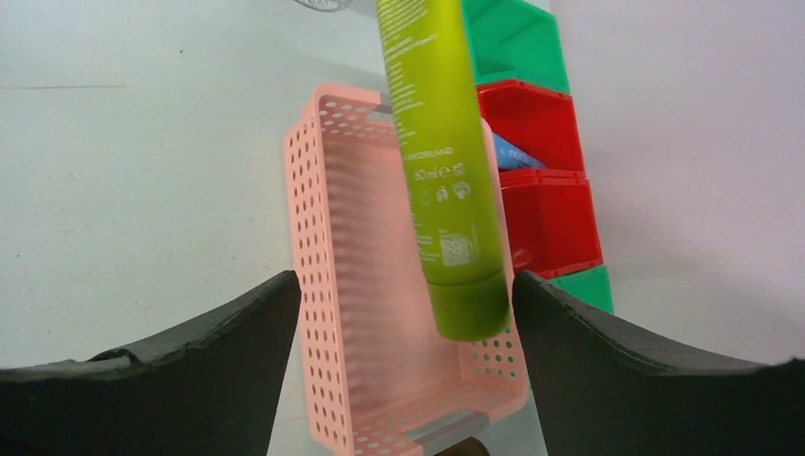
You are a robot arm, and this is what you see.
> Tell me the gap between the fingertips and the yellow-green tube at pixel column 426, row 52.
8 cm
